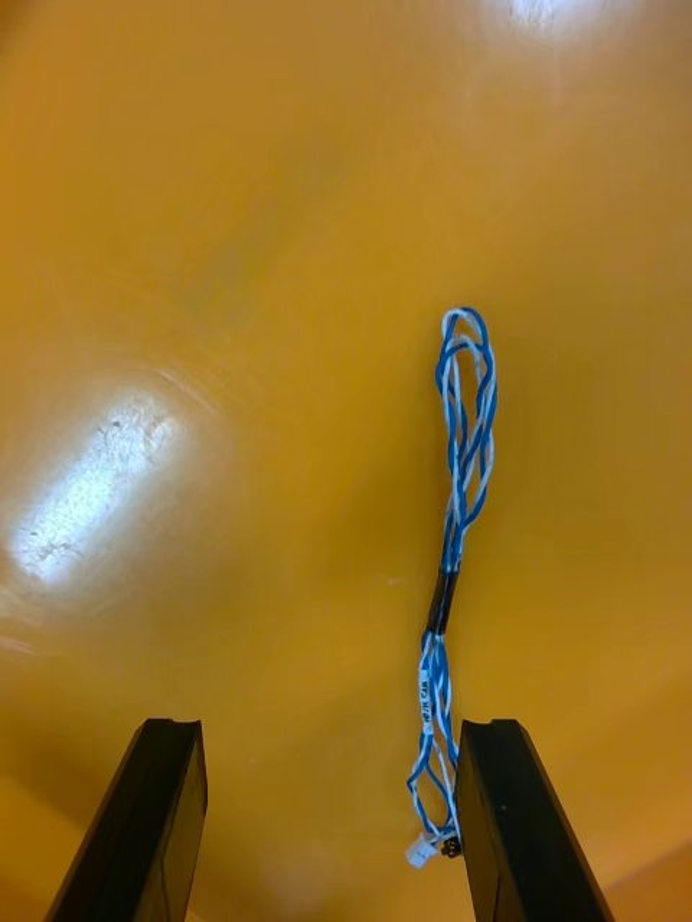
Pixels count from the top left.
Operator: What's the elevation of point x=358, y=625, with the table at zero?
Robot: 0mm
